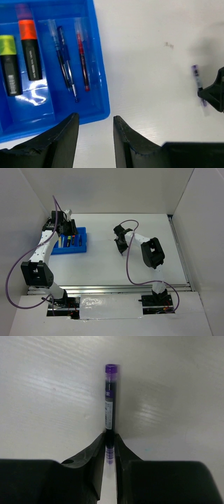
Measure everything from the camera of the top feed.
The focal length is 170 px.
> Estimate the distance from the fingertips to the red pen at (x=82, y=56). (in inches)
8.1 in.
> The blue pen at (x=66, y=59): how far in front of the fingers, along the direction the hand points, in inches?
7.1 in.
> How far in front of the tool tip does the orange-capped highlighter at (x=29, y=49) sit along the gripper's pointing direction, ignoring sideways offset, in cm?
16.8 cm.
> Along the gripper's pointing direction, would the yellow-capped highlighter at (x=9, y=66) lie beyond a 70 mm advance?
Yes.
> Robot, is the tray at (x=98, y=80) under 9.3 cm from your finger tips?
No.
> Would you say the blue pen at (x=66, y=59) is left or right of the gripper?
Left.
